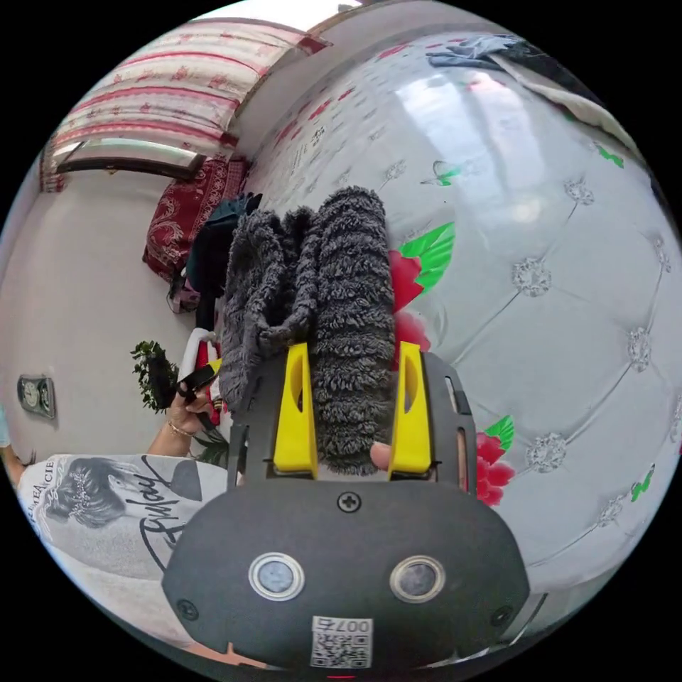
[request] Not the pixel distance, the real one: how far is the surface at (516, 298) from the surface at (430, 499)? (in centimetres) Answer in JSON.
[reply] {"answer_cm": 16.3}
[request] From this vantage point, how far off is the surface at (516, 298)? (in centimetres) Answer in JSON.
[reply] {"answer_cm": 12.3}
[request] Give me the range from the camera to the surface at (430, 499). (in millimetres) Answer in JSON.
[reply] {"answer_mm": 43}
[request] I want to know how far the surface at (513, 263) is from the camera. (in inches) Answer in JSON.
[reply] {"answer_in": 4.8}
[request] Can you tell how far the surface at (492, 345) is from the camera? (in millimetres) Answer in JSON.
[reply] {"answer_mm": 136}
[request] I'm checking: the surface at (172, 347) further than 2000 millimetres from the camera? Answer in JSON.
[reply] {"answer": false}
